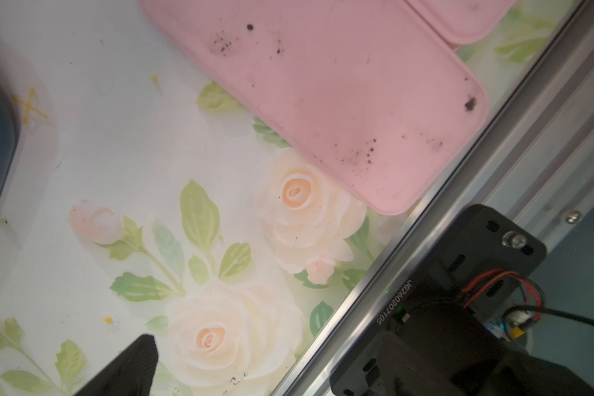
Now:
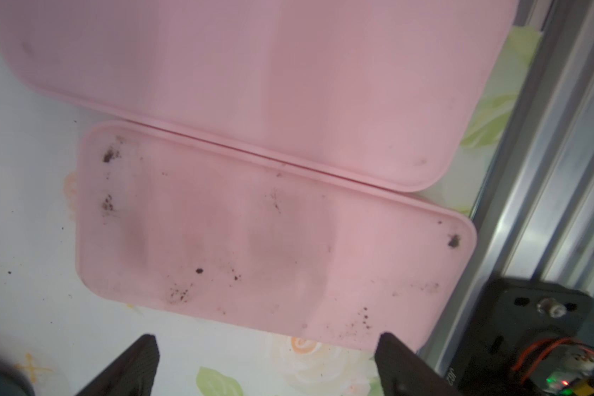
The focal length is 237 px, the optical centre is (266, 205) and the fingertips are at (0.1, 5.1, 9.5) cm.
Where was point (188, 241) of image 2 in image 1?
out of view
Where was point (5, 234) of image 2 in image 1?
out of view
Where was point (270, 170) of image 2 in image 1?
out of view
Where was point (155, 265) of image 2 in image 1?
[213, 2]
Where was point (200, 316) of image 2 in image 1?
[229, 81]
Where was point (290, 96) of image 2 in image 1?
out of view
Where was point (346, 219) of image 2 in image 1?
[393, 37]
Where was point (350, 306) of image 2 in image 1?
[362, 132]
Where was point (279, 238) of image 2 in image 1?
[331, 25]
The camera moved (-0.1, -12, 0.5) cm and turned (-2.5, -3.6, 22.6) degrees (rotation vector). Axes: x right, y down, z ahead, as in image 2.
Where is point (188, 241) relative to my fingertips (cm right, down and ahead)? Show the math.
Same point in image 1: out of view, so can't triangulate
Estimated depth ≈ 11.8 cm
Right of the camera = (x - centre x) · depth / focal length = (188 - 266) · 11.8 / 237 = -3.9 cm
Down from the camera = (y - centre y) · depth / focal length = (241 - 205) · 11.8 / 237 = 1.8 cm
Offset = (right, down, depth) - fingertips = (-3.9, 1.8, 11.8) - (0.1, 5.1, 9.5) = (-4.0, -3.3, 2.3) cm
Would the fingertips close on that exact spot? no
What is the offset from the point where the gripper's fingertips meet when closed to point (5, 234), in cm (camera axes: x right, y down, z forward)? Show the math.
Same point in image 1: out of view, so can't triangulate
Estimated depth ≈ 14.6 cm
Right of the camera ≈ -16.1 cm
Down from the camera ≈ 1.6 cm
Offset = (right, down, depth) - fingertips = (-16.1, 1.6, 14.6) - (0.1, 5.1, 9.5) = (-16.2, -3.5, 5.1) cm
Would the fingertips close on that exact spot? no
